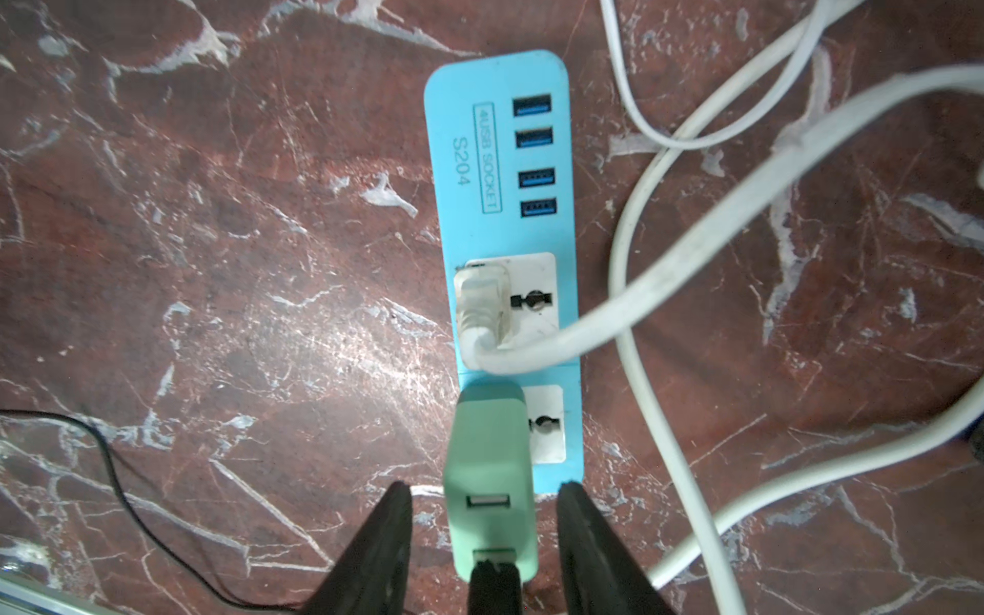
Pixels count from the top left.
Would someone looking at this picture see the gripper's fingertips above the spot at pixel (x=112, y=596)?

yes

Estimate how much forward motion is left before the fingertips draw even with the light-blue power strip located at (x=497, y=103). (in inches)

2.8

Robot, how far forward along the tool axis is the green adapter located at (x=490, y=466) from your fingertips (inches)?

0.2

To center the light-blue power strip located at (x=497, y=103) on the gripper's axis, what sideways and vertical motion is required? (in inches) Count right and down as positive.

0.1, -3.6

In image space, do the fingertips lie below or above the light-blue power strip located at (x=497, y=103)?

below

